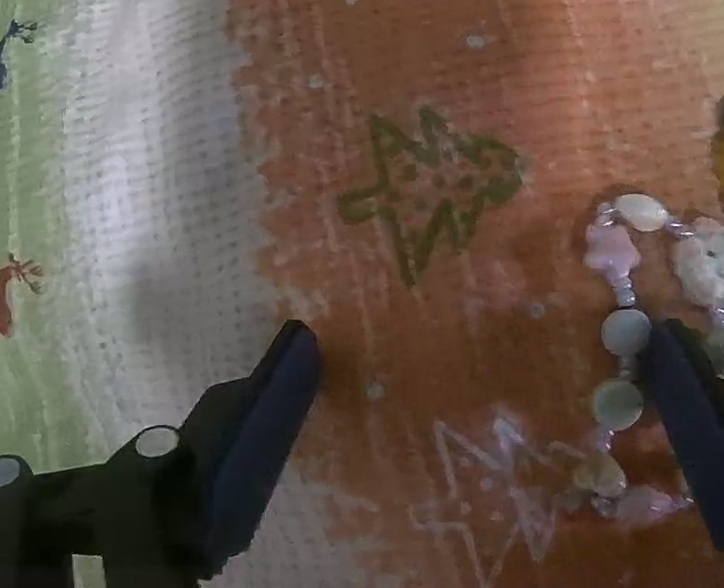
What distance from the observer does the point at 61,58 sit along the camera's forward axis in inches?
6.22

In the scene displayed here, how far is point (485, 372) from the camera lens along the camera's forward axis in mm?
121

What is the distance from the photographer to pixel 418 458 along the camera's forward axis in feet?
0.40

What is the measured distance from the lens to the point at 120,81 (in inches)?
5.90

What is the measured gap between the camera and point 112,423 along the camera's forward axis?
0.481 feet

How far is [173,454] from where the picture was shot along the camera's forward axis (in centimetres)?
8.2

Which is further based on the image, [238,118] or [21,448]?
[21,448]

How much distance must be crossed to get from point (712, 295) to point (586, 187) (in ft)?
0.12

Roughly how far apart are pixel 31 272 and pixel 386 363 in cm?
11.3

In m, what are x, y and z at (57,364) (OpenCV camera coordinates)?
(-0.090, 0.024, 0.153)

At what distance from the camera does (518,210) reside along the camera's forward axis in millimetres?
121

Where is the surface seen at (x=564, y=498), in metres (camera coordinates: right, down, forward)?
(0.041, 0.046, 0.115)

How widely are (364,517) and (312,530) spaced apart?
14 millimetres

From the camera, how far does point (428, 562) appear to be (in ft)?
0.40

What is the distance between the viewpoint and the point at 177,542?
0.07m

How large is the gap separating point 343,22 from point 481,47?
35mm

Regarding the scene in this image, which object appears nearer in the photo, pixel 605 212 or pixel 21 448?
pixel 605 212

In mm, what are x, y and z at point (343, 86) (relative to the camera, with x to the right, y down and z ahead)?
(-5, -49, 132)

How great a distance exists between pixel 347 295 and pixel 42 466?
115mm

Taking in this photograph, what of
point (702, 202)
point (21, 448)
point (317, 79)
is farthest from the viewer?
point (21, 448)

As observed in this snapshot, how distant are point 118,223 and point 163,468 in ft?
0.29

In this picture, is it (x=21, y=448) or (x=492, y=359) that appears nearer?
(x=492, y=359)

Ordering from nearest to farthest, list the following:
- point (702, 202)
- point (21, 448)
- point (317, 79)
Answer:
point (702, 202)
point (317, 79)
point (21, 448)
